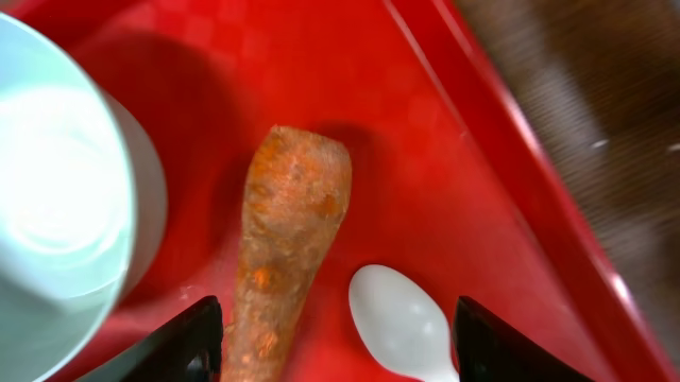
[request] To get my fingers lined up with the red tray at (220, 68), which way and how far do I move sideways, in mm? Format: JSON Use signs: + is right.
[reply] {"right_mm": -49}
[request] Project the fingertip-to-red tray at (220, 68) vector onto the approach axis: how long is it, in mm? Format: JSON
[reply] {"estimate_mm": 79}
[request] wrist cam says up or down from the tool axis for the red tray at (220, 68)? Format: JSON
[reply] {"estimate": "up"}
